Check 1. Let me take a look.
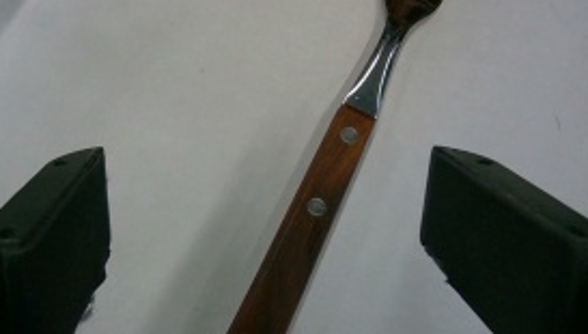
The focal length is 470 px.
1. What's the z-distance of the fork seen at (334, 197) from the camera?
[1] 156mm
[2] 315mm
1
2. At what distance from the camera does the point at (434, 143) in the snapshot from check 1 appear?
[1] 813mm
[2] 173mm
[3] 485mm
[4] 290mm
2
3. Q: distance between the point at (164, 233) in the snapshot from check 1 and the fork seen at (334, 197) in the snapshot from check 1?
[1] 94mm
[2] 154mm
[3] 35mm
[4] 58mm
4
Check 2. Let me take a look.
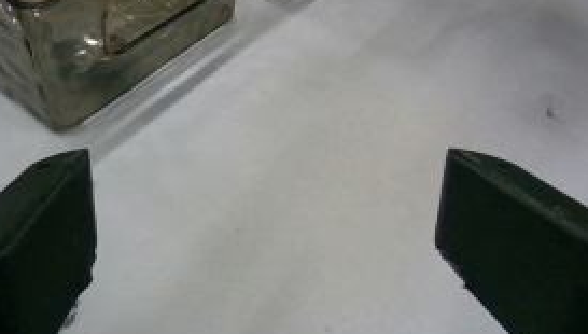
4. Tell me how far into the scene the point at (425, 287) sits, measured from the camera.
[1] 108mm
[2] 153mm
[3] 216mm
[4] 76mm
3
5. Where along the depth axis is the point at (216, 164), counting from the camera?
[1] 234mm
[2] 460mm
1
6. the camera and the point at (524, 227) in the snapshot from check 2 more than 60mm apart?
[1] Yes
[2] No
1
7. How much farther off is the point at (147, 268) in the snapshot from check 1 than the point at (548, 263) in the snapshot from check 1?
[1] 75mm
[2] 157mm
1
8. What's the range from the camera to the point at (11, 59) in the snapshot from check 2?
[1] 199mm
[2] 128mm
1
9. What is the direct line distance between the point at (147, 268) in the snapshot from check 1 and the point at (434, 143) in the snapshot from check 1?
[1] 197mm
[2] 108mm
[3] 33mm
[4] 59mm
2
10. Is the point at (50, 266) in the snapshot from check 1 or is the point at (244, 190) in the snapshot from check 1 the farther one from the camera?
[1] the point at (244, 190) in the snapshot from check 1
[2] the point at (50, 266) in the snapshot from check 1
1
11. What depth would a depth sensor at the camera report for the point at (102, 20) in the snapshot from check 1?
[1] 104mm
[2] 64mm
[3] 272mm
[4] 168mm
4
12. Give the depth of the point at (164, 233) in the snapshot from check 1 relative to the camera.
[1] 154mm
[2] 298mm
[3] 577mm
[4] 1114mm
1
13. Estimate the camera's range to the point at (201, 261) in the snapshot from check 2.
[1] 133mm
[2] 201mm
2
